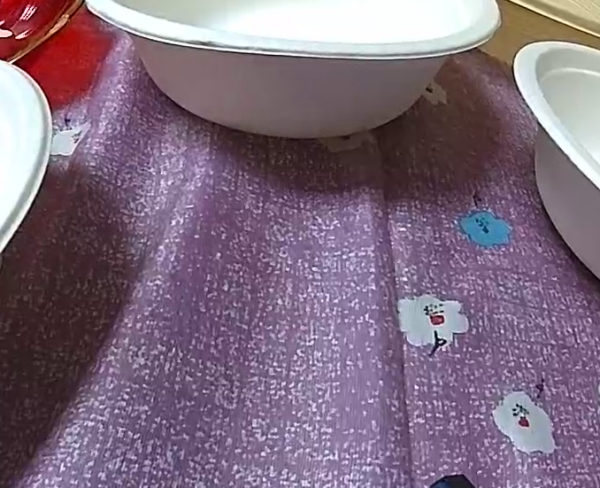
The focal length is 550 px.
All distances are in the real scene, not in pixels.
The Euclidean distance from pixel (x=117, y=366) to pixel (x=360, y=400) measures 5.8 cm.
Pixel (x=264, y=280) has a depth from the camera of 14.4 cm.
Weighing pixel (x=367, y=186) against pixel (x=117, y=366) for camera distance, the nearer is pixel (x=117, y=366).
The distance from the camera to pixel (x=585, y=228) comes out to 15.4 cm.
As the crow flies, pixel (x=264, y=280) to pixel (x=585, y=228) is 10.1 cm.
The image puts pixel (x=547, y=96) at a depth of 18.0 cm.
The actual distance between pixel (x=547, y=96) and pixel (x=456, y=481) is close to 14.1 cm.
